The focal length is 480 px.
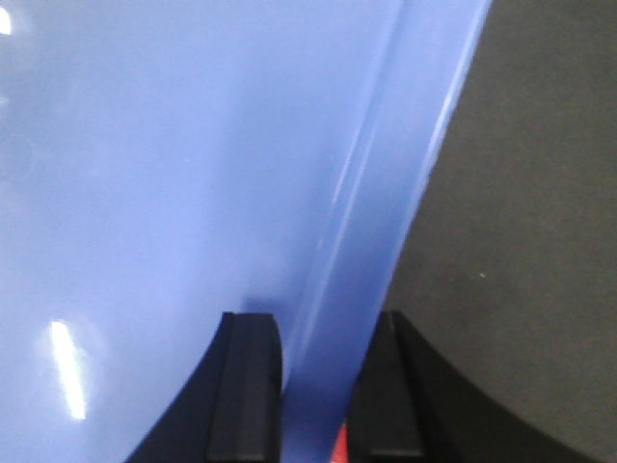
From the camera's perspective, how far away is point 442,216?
1.308 feet

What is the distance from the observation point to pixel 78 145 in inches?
5.39

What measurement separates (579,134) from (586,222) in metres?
0.080

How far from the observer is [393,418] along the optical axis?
0.252ft

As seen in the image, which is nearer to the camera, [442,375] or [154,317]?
[442,375]

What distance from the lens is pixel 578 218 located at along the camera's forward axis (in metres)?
0.380

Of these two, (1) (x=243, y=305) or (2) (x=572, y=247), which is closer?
(1) (x=243, y=305)

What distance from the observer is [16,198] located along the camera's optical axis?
139 mm

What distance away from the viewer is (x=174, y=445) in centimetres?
6.7

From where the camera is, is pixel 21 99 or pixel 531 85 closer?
pixel 21 99

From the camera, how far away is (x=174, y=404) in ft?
0.255

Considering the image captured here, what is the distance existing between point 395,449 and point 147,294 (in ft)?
0.295

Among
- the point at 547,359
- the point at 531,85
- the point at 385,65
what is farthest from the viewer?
the point at 531,85

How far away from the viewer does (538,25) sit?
1.497 ft

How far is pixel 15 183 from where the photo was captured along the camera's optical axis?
0.139 metres

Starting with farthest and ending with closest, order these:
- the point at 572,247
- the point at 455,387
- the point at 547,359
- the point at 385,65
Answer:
1. the point at 572,247
2. the point at 547,359
3. the point at 385,65
4. the point at 455,387

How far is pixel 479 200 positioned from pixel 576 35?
0.192 meters

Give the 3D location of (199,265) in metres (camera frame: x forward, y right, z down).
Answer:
(0.136, -0.031, 0.014)

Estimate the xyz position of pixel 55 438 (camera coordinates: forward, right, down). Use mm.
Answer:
(143, -75, 67)

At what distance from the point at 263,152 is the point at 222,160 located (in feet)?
0.040

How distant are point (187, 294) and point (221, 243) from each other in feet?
0.059

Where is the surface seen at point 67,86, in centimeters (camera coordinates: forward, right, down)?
(13.6, -6.8, -3.7)
